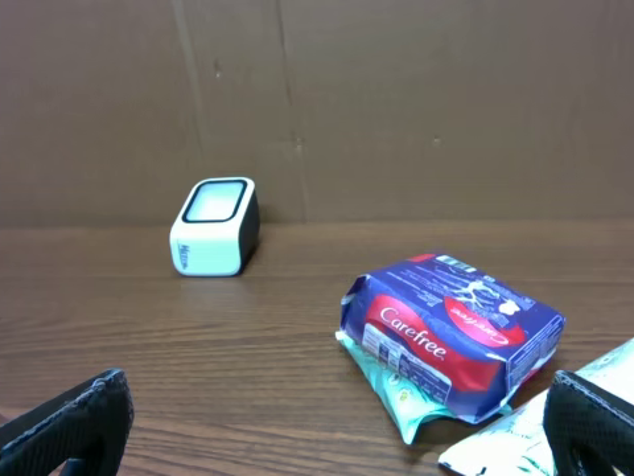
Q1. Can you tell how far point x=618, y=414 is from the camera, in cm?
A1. approximately 6.9 centimetres

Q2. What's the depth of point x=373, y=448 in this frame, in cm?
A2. approximately 29.0 centimetres

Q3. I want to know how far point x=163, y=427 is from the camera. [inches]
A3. approximately 13.0 inches

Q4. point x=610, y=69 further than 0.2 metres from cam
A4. yep

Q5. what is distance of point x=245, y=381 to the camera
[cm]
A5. approximately 36.6 centimetres

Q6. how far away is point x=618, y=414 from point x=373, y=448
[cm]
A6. approximately 24.9 centimetres

